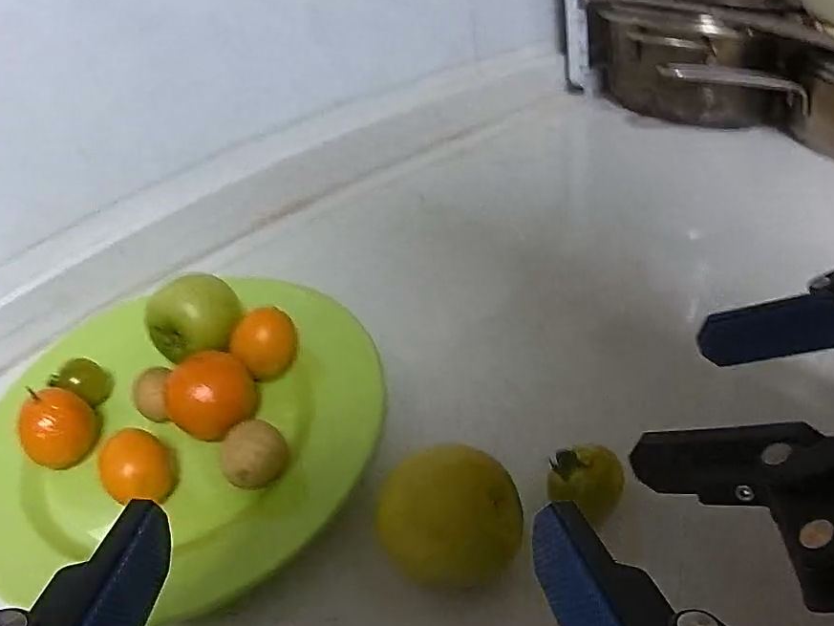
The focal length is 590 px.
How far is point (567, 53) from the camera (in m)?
0.565
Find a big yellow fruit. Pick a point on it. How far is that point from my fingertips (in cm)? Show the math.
Where the fingertips would meet: pixel (349, 507), depth ≈ 13.1 cm
Big yellow fruit: pixel (449, 515), depth ≈ 17.5 cm
Forward = object depth - fingertip depth = 17.5 - 13.1 = 4.4 cm
Right of the fingertips ≈ 3.1 cm
Down from the fingertips ≈ 1.5 cm
Total distance = √(forward² + right² + down²) = √(4.4² + 3.1² + 1.5²) = 5.6 cm
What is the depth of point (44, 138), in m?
0.324
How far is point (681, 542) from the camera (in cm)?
18.9
